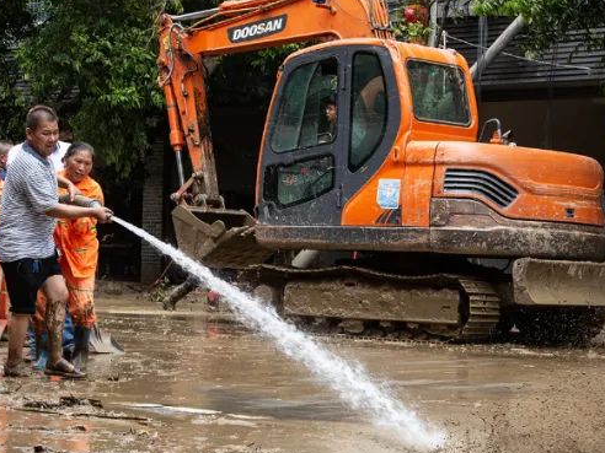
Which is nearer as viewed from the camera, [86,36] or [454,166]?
[454,166]

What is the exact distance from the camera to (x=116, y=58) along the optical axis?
22736mm

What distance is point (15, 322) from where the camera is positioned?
1015cm

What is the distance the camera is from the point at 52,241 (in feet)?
33.1

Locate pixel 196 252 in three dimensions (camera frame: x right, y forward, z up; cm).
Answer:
(-125, 1728, -30)

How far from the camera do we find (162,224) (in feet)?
91.5

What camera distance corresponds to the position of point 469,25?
23900 millimetres

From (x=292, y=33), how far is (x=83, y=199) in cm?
705

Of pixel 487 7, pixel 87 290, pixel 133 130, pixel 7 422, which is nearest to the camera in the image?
pixel 7 422

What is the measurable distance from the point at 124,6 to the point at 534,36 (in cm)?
699

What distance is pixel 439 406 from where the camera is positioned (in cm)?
925

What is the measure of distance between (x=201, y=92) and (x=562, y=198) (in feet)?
17.4

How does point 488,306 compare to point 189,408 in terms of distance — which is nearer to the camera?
point 189,408

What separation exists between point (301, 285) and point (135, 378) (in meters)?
5.69

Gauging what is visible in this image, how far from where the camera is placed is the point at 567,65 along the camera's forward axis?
2261 cm

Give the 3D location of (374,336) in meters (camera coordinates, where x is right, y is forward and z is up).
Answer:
(0.75, 15.42, -1.16)

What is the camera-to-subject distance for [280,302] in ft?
54.6

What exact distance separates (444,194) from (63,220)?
484cm

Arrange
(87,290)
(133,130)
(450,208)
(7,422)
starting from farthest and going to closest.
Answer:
(133,130) > (450,208) > (87,290) > (7,422)

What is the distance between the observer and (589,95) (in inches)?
911

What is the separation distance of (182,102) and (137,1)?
5127 mm

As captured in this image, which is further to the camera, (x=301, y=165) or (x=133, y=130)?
(x=133, y=130)

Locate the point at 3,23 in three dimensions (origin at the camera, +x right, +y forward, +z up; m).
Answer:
(-5.25, 25.69, 3.56)
